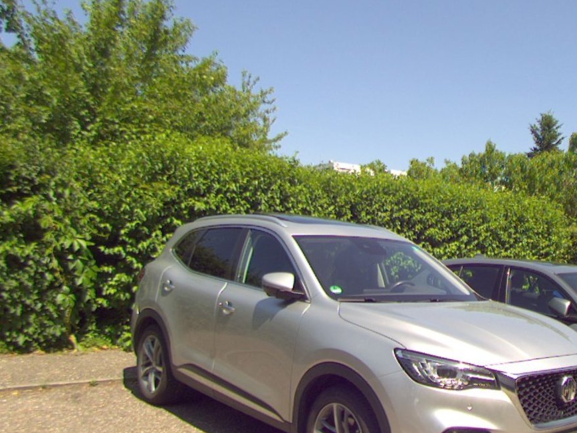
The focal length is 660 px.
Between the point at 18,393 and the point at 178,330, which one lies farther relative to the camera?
the point at 18,393

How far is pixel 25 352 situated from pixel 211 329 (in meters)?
3.56

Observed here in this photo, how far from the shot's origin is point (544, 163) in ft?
55.1

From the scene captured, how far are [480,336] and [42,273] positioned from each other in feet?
19.0

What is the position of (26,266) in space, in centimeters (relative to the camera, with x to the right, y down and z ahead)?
(-282, 55, 778)

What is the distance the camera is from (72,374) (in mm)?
6702

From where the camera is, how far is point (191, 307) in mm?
5399

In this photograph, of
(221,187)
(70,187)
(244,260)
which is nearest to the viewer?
(244,260)

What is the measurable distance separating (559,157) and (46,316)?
14735 mm

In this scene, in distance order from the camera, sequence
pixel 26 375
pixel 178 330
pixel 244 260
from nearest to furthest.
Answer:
1. pixel 244 260
2. pixel 178 330
3. pixel 26 375

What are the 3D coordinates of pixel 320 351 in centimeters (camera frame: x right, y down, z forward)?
(19, 77, 389)

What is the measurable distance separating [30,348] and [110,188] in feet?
6.42

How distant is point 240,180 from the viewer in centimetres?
888

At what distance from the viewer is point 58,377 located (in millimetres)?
6595

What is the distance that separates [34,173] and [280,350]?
4512 millimetres

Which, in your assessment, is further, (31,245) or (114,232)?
(114,232)

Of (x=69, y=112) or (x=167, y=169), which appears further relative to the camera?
(x=69, y=112)

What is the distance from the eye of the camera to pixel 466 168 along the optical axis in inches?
733

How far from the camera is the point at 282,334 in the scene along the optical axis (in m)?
4.26

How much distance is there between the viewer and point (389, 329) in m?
3.58

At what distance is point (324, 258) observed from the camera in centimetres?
660

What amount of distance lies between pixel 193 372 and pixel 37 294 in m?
3.17

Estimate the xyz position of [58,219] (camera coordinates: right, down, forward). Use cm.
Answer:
(-250, 6, 787)
